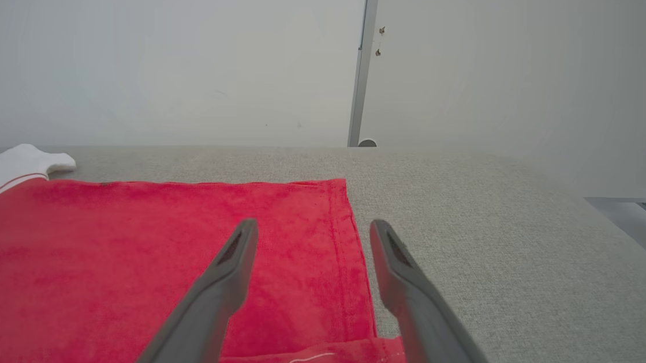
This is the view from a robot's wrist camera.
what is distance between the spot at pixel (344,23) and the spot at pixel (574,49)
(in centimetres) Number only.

47.6

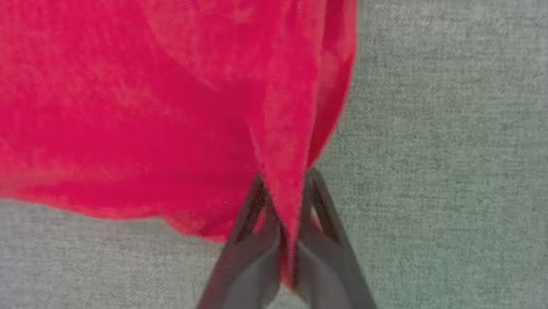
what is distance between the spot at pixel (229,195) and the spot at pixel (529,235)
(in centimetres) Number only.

8.6

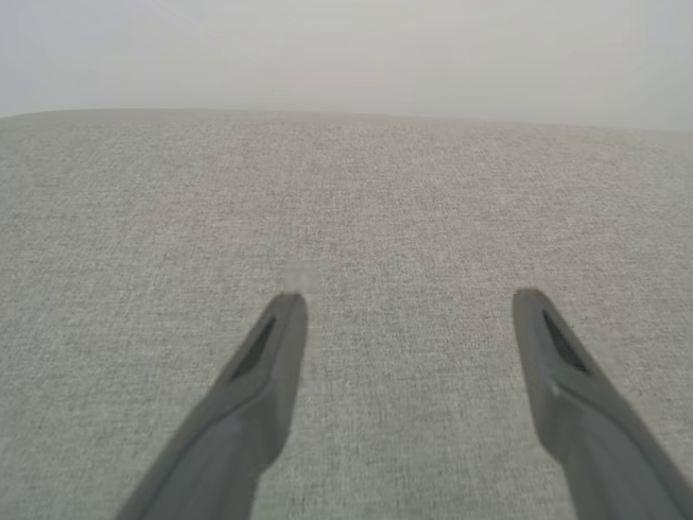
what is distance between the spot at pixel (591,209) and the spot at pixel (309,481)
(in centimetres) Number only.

19.8

